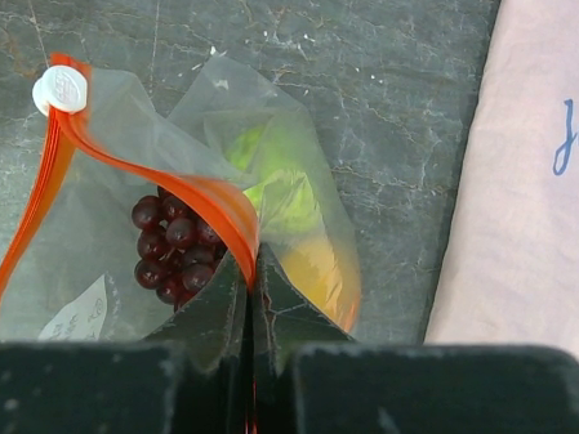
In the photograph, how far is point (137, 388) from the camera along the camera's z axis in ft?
0.107

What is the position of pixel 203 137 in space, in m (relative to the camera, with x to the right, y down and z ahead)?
(-0.062, -0.057, 0.353)

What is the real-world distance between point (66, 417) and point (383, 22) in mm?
409

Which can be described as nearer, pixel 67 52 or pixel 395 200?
pixel 67 52

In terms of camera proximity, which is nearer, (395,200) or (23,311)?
(23,311)

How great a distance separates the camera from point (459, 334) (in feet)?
1.234

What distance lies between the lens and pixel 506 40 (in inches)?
15.66

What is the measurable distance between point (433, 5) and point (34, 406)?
17.24 inches

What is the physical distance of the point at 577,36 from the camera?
0.401 meters

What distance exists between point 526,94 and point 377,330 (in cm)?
21.2

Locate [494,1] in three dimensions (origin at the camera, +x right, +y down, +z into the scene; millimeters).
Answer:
(171, -180, 420)

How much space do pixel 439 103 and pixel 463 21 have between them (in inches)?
2.91

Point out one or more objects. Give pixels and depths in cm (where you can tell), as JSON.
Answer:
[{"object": "yellow-orange fruit", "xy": [321, 269], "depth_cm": 37.3}, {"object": "white slider", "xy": [59, 89]}, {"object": "clear zip-top bag", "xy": [103, 269]}]

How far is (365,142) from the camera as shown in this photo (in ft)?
1.277

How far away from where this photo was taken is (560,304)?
390 millimetres

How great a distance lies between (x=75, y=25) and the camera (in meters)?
0.337

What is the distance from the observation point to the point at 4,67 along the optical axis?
1.065ft

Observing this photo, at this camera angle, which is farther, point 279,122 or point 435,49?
point 435,49
